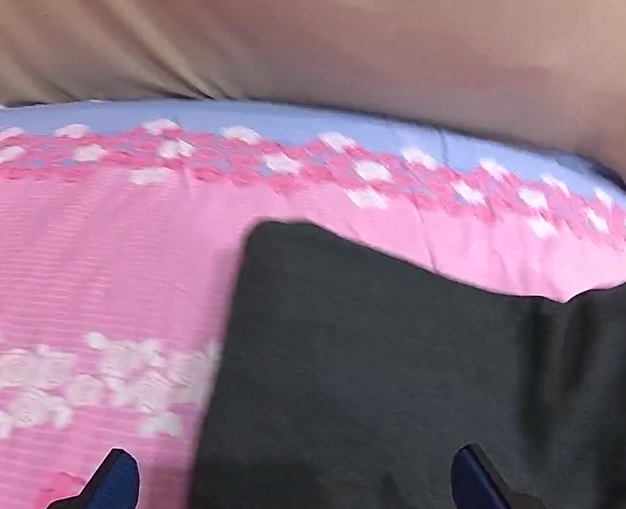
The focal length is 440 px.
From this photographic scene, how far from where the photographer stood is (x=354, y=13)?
39.4 cm

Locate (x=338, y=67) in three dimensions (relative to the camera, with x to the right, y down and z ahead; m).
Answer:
(0.029, -0.208, 0.457)

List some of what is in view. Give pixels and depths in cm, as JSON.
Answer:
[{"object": "pink floral bed", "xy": [11, 258], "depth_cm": 25.8}, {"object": "dark charcoal pants", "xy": [366, 421], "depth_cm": 17.6}]

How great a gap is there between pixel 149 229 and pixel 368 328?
0.175 metres

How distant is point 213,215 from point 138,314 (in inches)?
4.38

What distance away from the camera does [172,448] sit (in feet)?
0.585

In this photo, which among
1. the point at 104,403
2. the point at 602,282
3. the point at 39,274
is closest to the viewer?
the point at 104,403

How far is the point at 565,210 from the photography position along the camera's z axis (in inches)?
17.79

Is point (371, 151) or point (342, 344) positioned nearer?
point (342, 344)

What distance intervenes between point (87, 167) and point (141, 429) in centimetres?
27.5

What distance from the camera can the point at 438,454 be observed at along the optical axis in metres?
0.169

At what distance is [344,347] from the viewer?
206 millimetres

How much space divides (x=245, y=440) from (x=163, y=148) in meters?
0.323

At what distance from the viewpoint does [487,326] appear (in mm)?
238

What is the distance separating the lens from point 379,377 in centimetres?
19.6

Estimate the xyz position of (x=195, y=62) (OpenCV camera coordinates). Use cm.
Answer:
(-13.2, -22.9, 47.0)

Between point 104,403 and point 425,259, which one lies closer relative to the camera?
point 104,403

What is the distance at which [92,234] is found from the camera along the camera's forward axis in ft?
0.948
